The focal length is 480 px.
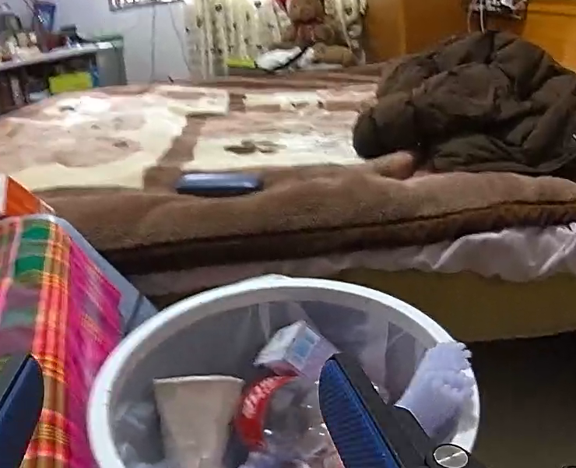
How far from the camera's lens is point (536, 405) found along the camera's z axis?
86.4 centimetres

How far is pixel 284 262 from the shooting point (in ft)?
2.135

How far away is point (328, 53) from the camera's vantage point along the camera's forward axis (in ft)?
7.939

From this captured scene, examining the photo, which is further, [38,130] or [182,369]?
[38,130]

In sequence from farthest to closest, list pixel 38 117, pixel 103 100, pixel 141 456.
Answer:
pixel 103 100, pixel 38 117, pixel 141 456

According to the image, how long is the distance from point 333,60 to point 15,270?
2290 millimetres

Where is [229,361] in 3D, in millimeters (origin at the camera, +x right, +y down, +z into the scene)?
(-45, 101, 372)

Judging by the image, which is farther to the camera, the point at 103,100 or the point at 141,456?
the point at 103,100

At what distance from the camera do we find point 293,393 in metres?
0.302

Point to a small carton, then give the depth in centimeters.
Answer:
(293, 348), 33.4 centimeters

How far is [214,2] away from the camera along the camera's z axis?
8.003ft

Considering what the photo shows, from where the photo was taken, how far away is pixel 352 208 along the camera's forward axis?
657 mm

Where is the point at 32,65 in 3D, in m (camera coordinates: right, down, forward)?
(-1.373, -0.958, 2.277)

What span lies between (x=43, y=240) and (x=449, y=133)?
68.4 centimetres

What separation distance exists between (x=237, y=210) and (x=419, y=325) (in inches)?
15.11

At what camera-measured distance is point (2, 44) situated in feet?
7.407

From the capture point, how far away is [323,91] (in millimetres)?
1555

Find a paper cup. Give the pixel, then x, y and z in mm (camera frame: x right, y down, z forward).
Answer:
(196, 418), at (-58, 126, 307)

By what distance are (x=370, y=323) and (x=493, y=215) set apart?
1.300ft
